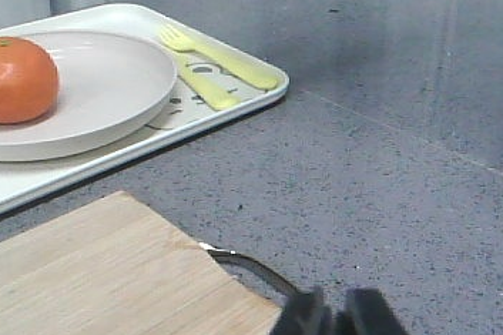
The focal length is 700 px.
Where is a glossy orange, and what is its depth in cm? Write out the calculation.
Location: (4, 77)
Edges: (4, 37), (4, 123)
Size in pixels = 123 - 37 = 86 px
True size ≈ 6.1 cm
Depth = focal length × true size / size in pixels = 700 × 6.1 / 86 = 49.7 cm
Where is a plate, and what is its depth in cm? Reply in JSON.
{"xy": [118, 77], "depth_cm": 60.2}
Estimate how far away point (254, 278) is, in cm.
39.1
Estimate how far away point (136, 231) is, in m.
0.40
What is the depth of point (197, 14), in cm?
74.7
